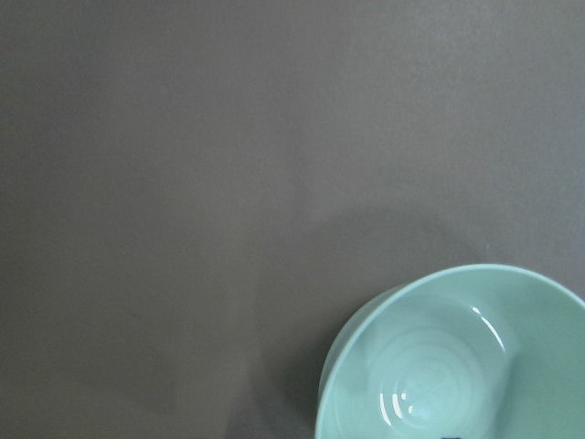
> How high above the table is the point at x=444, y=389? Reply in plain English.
It's 0.0 inches up.
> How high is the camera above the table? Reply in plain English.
The camera is at 7.0 inches.
